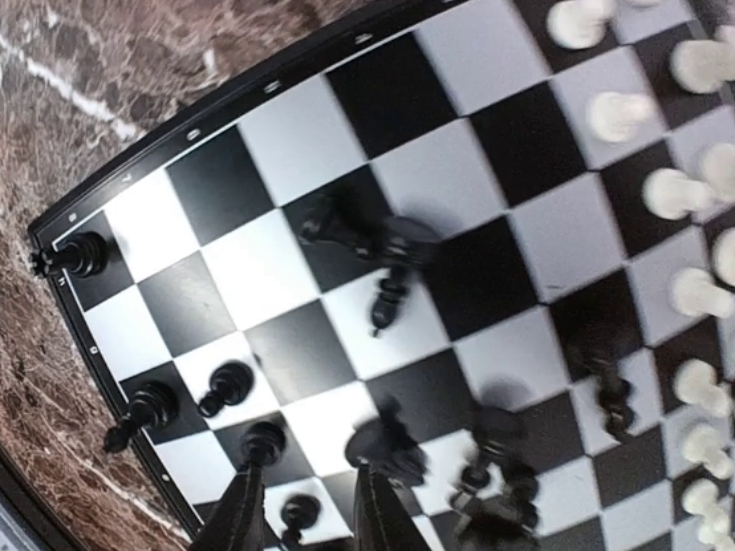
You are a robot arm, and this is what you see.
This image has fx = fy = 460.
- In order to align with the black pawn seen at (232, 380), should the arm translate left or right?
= left
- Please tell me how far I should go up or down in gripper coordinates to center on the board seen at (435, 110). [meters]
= up: 0.073
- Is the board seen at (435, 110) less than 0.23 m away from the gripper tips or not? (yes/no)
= Yes
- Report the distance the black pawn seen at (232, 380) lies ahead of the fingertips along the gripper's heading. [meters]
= 0.058
